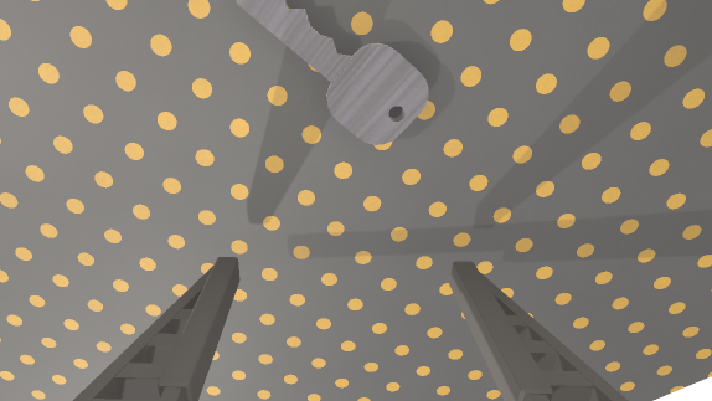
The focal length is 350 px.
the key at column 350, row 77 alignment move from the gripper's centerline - Right by 0.0cm; up by 5.2cm
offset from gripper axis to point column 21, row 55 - Left by 7.8cm; up by 5.6cm
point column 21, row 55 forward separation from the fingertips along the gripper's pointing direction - 0.7cm
